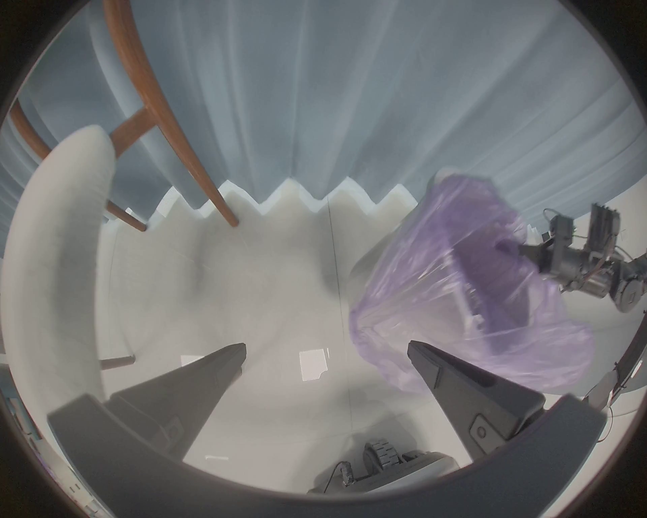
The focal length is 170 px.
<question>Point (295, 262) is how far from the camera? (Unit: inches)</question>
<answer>20.1 inches.</answer>
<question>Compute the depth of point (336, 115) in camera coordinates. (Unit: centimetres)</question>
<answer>26.9 centimetres.</answer>
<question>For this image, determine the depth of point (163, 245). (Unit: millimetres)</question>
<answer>443 millimetres.</answer>
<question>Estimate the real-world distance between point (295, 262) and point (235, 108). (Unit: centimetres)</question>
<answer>40.1 centimetres.</answer>
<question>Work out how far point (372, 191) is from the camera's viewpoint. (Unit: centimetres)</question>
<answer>55.0 centimetres.</answer>
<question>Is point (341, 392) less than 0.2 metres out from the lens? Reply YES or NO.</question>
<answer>NO.</answer>
